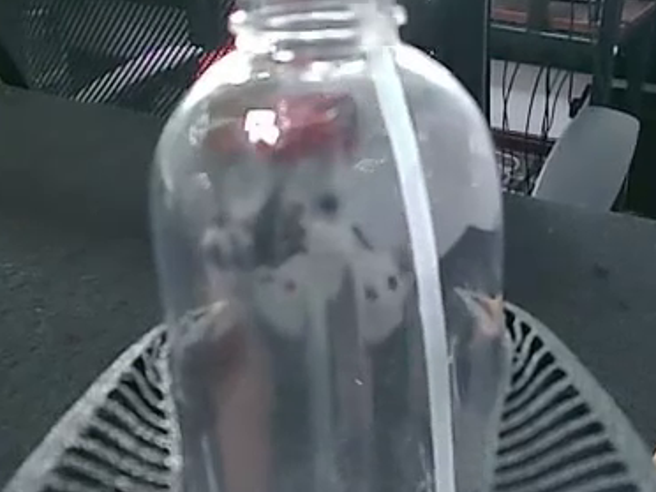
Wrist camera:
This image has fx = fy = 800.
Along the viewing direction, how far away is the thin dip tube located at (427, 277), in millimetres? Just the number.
120
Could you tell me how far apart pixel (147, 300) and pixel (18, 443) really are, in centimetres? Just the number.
8.7
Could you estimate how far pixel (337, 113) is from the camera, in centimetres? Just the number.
11.4
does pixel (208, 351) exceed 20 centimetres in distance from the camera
No
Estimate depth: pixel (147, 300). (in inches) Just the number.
14.6
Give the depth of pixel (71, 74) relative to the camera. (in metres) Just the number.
0.595
